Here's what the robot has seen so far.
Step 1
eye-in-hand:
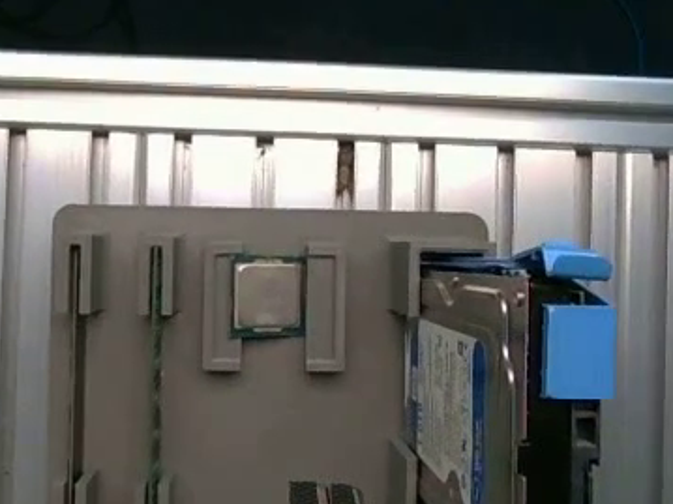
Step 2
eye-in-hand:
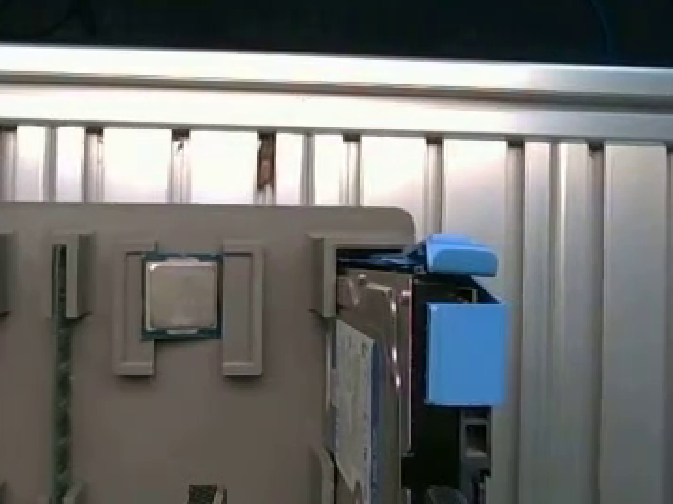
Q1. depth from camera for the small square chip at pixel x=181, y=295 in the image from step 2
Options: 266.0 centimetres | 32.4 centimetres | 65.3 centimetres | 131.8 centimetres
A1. 32.4 centimetres

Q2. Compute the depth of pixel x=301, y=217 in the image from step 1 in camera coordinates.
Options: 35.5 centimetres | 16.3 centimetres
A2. 35.5 centimetres

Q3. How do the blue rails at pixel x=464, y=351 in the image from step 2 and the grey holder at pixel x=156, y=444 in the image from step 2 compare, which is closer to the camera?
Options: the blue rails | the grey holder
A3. the blue rails

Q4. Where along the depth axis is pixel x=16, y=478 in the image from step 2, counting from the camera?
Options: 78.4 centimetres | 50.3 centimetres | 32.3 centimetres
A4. 32.3 centimetres

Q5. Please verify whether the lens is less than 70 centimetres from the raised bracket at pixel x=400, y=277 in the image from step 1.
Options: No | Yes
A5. Yes

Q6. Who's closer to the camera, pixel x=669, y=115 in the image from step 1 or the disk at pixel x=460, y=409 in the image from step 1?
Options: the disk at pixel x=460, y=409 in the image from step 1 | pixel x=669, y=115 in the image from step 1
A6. the disk at pixel x=460, y=409 in the image from step 1

